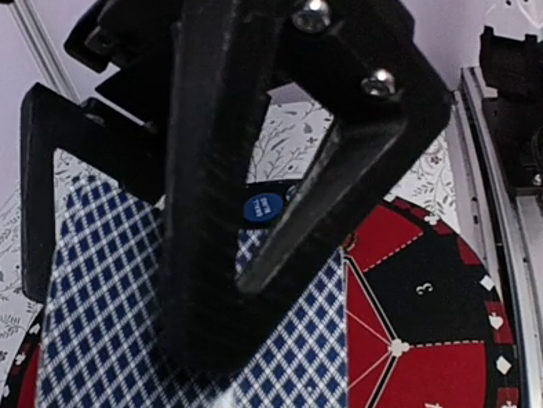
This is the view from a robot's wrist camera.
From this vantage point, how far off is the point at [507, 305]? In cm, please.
38 centimetres.
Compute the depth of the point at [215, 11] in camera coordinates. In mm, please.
70 millimetres.
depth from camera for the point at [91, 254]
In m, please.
0.08 metres.
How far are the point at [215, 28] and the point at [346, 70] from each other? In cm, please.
3 centimetres.
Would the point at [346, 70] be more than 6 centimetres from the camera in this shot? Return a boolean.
True
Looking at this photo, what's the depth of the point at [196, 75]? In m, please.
0.07 metres.
